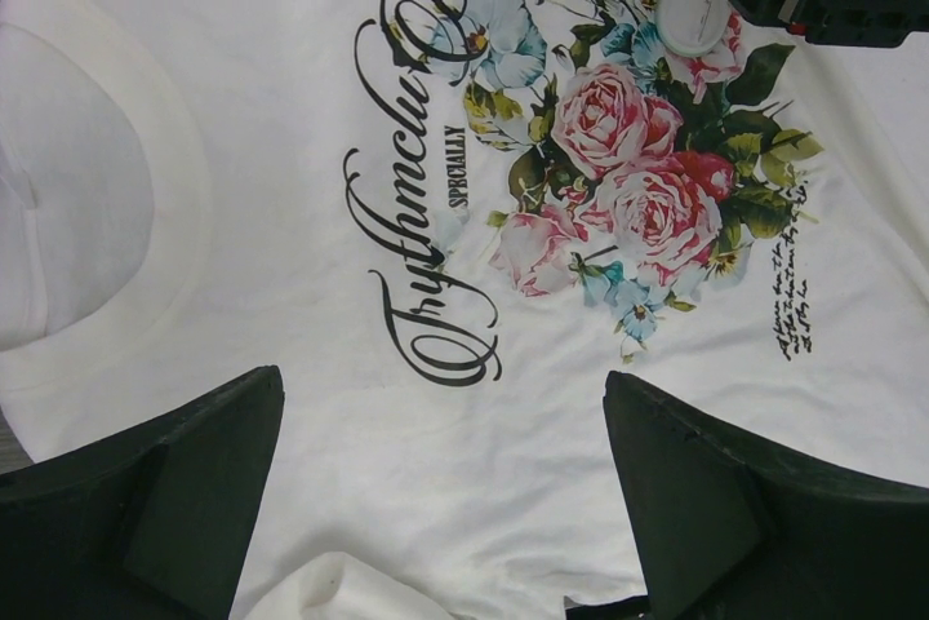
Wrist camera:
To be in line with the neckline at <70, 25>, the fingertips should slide 17 cm to the left.
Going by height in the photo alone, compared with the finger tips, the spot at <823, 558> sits lower.
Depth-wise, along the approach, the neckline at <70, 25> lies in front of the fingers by 18 cm.
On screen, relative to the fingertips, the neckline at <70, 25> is higher.
